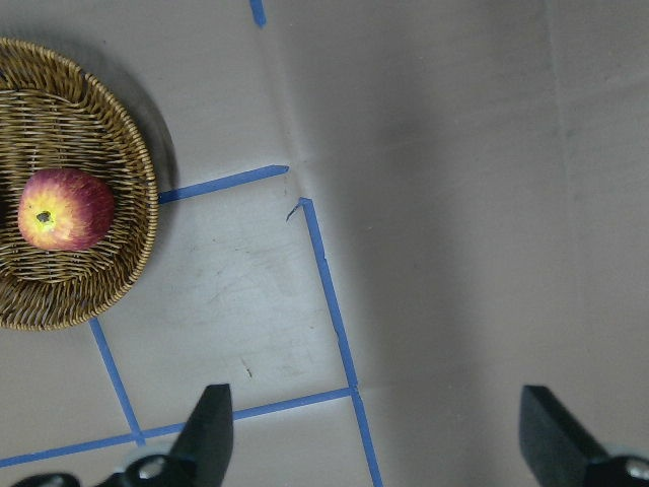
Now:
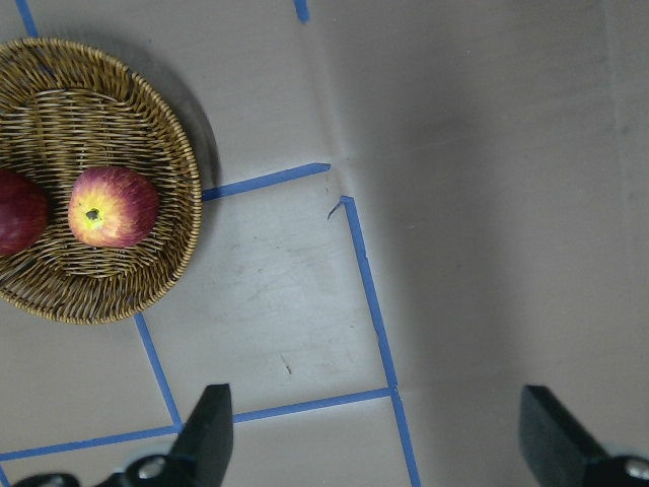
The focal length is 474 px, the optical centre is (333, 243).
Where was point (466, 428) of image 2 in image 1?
[426, 426]
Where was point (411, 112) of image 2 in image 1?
[366, 115]
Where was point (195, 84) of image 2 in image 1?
[151, 86]
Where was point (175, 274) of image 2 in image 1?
[131, 277]
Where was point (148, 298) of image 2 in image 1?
[103, 303]
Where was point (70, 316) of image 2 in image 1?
[21, 322]
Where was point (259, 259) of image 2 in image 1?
[218, 261]
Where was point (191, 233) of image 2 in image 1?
[147, 236]
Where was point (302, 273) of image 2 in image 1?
[262, 275]
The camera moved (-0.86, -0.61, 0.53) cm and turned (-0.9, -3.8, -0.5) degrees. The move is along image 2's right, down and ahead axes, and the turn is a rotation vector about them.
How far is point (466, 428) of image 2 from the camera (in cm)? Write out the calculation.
In image 1: (426, 426)
Lens distortion: small
Without the rotation = (426, 426) rotated by (0.9, 3.8, 0.5) degrees = (457, 421)
Shift in x = 457 - 466 = -9 px, too small to triangulate
Depth ~ 49.3 cm
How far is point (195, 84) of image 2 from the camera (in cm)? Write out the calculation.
In image 1: (151, 86)
Lens distortion: small
Without the rotation = (151, 86) rotated by (0.9, 3.8, 0.5) degrees = (187, 80)
Shift in x = 187 - 195 = -8 px, too small to triangulate
Depth ~ 41.4 cm
